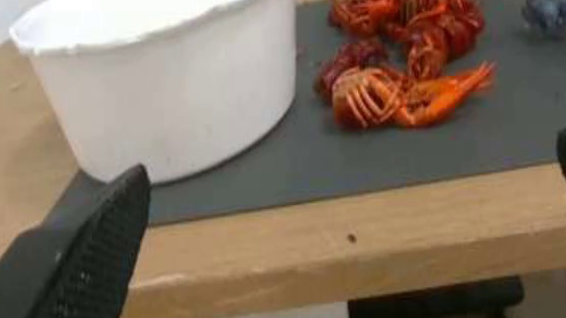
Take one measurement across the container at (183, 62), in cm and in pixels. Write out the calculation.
Actual size: about 18.2 cm
Opposite edges: (53, 106), (294, 26)
Size in pixels = sqrt((294 - 53)^2 + (106 - 26)^2) = 254 px
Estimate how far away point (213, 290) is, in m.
0.290
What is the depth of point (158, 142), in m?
0.347
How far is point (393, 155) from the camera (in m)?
0.340
